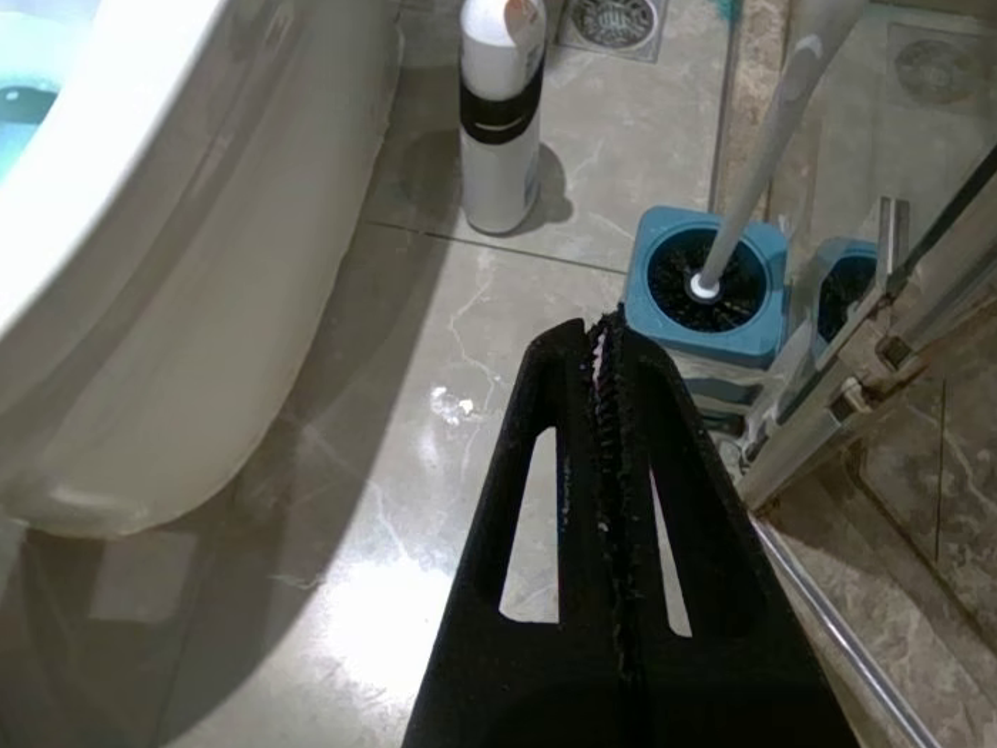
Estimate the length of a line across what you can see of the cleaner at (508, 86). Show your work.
Physical size: about 5.7 cm
Edge pixels: (460, 85), (540, 87)
Apparent size = sqrt((540 - 460)^2 + (87 - 85)^2) = 80 px
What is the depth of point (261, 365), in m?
0.708
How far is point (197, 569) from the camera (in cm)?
70.0
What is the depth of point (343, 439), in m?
0.745
